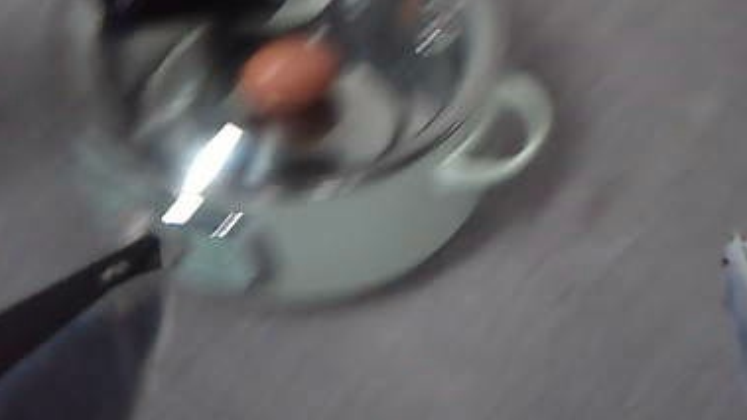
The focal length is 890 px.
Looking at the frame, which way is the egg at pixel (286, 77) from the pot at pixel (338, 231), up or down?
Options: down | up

up

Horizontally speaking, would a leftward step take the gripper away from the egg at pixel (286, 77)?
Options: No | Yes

No

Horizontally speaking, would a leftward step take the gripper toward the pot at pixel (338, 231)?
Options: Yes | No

Yes

